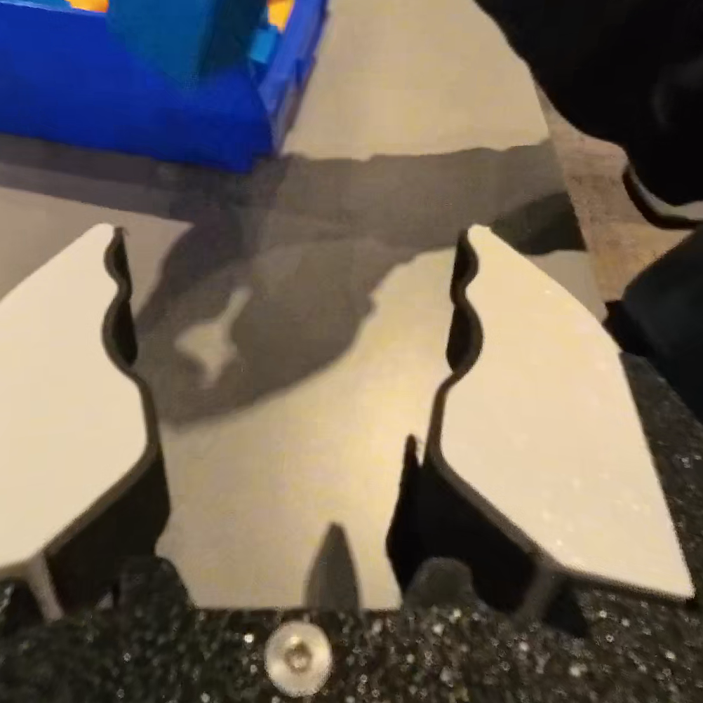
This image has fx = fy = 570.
In terms of depth, which comes first from the camera: the surface at [178, 295] or the surface at [88, 410]? Answer: The surface at [88, 410]
In the actual world, the surface at [175, 286] is how far from the surface at [513, 64], in centimeters? Answer: 29.2 centimetres
Is the surface at [513, 64] or is the surface at [175, 286] the farther one from the camera? Answer: The surface at [513, 64]
How far from the camera would you say the surface at [650, 378] is, in centimeters? Answer: 9.1 centimetres
I'd like to know which is nearer the camera: the surface at [584, 313] or the surface at [345, 202]. Answer: The surface at [584, 313]
Give an estimate of the distance between the surface at [650, 378] and the surface at [584, 313]. In centimeters, please. Answer: 1.6 centimetres
If I drew a straight line from the surface at [345, 202] to the surface at [88, 410], how long would it be, in centimeters? Answer: 26.6 centimetres
